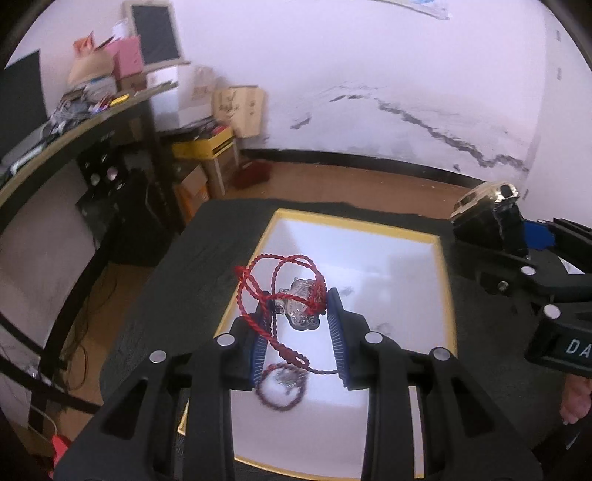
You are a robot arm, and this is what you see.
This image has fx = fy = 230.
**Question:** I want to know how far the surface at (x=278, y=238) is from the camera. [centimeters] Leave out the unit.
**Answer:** 34.3

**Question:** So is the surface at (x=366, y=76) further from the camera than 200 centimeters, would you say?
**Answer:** no

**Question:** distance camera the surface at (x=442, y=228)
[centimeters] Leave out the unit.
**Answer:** 46.1

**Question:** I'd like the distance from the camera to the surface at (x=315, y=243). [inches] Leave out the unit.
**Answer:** 14.0

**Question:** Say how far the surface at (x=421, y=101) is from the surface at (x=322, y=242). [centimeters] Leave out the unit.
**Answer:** 145.4

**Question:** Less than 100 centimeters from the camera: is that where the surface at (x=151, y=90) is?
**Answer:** yes

